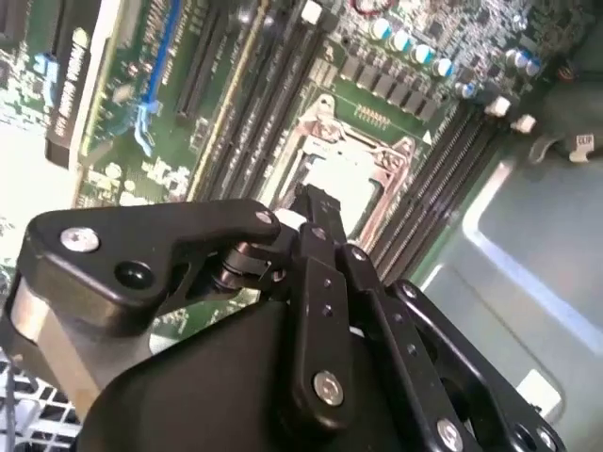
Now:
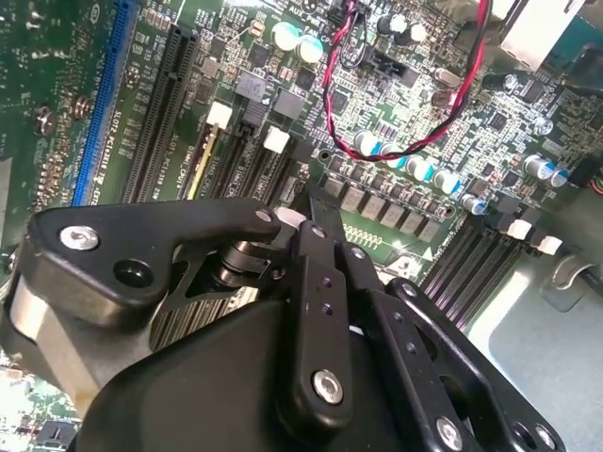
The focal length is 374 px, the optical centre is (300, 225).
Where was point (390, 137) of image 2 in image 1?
[396, 27]
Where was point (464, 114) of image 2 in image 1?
[455, 9]
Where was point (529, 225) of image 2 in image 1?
[508, 103]
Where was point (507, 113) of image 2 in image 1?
[490, 10]
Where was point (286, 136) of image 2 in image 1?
[319, 8]
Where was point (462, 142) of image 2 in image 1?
[454, 35]
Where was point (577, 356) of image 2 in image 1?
[546, 209]
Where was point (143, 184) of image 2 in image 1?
[205, 56]
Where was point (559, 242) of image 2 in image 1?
[533, 120]
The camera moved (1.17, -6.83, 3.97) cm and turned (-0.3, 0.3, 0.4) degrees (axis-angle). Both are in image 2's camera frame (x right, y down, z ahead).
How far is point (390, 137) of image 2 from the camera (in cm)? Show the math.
Same point in image 1: (396, 27)
Lens distortion: small
With the camera's turn undone = (396, 27) rotated by (0.3, -0.3, -0.4) degrees = (393, 24)
Shift in y = 24 - 137 = -113 px
Pixels from centre = 24 - 225 = -201 px
Depth = (focal length * move down - pixels from centre * move ahead) / shift = (374 * (-6.83) - (-201) * 3.97) / (-113) = (-2554.42 - (-797.97)) / (-113) = -1756.45 / (-113) = 15.5 cm
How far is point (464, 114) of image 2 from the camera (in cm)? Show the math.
Same point in image 1: (455, 9)
Lens distortion: small
With the camera's turn undone = (455, 9) rotated by (0.3, -0.3, -0.4) degrees = (452, 6)
Shift in y = 6 - 114 = -108 px
Pixels from centre = 6 - 225 = -219 px
Depth = (focal length * move down - pixels from centre * move ahead) / shift = (374 * (-6.83) - (-219) * 3.97) / (-108) = (-2554.42 - (-869.43)) / (-108) = -1684.99 / (-108) = 15.6 cm
